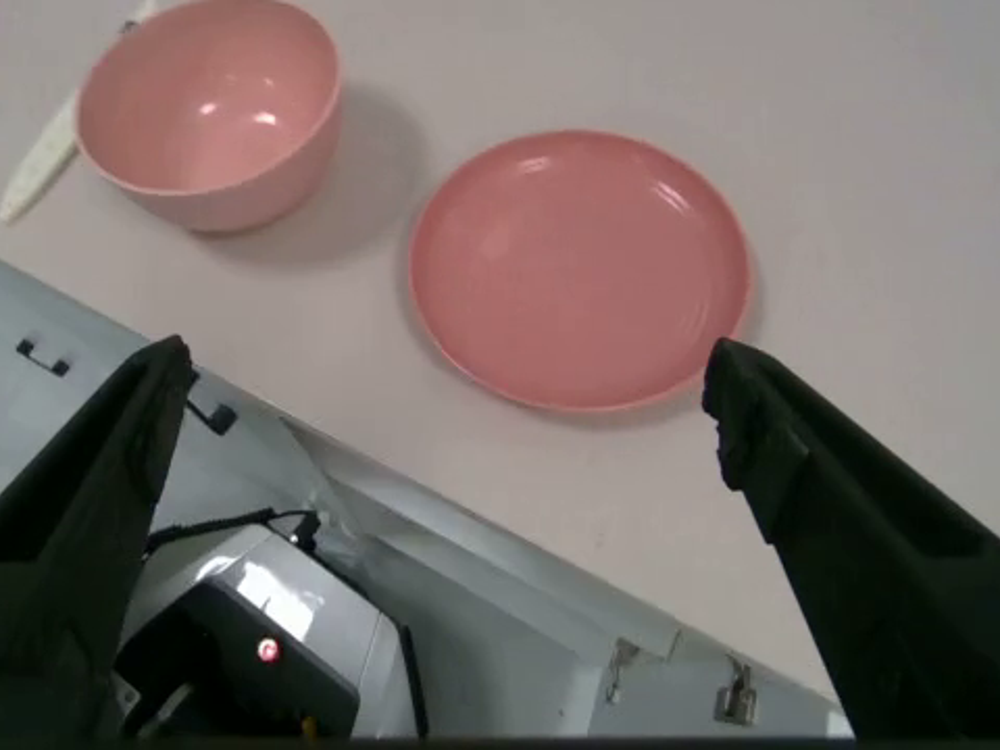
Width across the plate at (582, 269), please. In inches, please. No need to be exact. 7
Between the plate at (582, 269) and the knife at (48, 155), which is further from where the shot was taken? knife
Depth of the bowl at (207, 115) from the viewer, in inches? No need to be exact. 16
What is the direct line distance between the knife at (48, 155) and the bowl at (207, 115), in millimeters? 113
